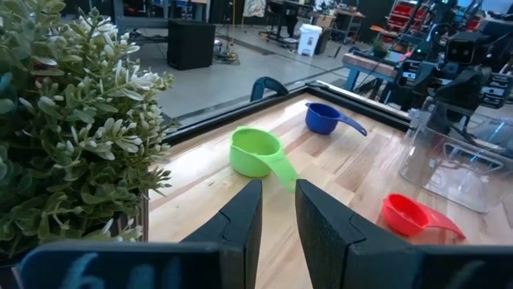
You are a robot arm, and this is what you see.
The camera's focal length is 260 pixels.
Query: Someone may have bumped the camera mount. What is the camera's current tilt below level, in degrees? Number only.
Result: 31
